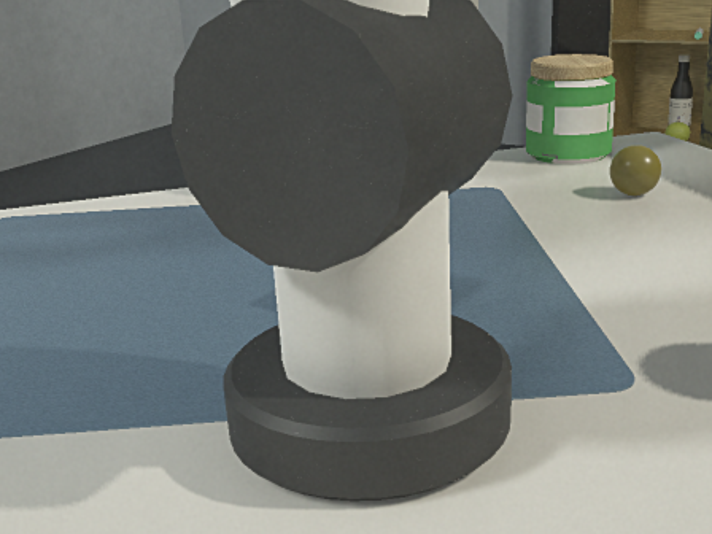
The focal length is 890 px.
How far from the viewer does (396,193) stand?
314 millimetres

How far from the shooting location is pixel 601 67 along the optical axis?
840mm

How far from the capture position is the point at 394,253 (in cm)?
35.8

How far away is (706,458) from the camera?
384 millimetres

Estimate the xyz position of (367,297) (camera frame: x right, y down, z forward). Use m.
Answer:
(0.005, 0.013, 0.362)

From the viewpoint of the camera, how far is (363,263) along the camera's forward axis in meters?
0.357

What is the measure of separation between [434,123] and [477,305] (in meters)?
0.244

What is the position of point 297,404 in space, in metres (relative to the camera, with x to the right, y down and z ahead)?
(-0.025, 0.058, 0.377)

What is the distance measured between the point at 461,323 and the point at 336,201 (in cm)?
14.2

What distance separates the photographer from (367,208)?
32.2cm

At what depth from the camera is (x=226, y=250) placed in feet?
2.225

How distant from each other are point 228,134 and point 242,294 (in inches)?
10.33

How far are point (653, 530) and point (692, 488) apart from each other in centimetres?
3.5

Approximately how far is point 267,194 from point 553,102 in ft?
1.872

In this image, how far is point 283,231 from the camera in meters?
0.343

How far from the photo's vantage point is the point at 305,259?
1.123ft

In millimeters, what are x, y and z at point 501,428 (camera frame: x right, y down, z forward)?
(64, 71, 390)

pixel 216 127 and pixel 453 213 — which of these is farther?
pixel 453 213

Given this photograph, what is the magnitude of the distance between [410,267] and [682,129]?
2.254 metres
